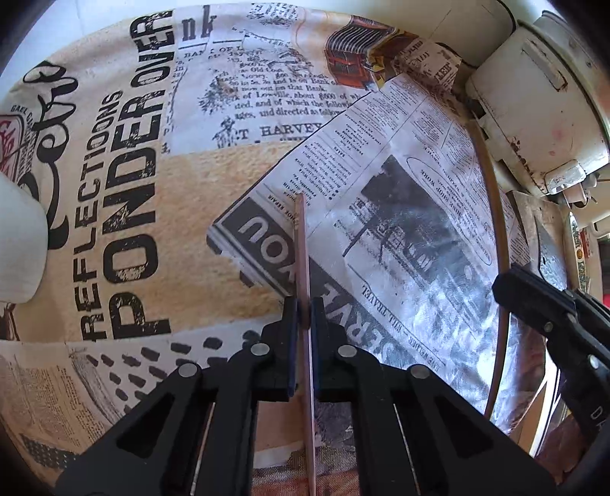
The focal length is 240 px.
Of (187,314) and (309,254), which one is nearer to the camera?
(187,314)

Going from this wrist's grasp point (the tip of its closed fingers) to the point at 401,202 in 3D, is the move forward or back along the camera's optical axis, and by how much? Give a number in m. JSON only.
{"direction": "forward", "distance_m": 0.033}

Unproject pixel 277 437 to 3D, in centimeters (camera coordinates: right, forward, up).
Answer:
(-1.7, 10.4, -11.4)

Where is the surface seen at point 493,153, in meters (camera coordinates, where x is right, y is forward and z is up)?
(0.272, 0.237, 0.134)

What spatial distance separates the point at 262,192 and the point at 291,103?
84 mm

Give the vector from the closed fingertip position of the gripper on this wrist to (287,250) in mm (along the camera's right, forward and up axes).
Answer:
(-10, 4, 32)

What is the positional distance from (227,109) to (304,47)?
0.142 meters

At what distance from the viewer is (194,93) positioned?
0.145 meters

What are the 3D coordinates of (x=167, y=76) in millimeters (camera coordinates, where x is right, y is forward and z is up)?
(-126, 144, 155)

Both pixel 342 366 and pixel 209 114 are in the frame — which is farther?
pixel 209 114

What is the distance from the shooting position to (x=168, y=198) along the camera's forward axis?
0.124 meters

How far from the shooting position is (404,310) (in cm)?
14.3

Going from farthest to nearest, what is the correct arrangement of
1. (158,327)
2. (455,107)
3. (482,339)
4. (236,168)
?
(455,107) → (482,339) → (236,168) → (158,327)

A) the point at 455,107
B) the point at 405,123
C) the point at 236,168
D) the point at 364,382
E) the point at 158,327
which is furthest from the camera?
the point at 455,107

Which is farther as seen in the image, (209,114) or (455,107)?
(455,107)

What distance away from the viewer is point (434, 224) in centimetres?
16.8

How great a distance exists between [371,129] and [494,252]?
0.178 meters

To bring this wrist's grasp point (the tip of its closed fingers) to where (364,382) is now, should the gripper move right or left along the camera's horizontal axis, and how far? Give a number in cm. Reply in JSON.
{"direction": "right", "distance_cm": 1.9}

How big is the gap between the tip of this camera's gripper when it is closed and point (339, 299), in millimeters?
21

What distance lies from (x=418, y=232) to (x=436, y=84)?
22.8 centimetres

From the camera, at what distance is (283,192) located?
14.3 centimetres

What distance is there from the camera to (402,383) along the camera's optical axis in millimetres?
64

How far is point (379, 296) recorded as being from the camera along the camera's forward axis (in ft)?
0.461

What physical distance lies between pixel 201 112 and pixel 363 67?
192 mm

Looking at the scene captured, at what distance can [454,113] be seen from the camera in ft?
0.783

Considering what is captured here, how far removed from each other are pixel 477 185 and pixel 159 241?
11.67 inches

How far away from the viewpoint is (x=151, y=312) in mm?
107
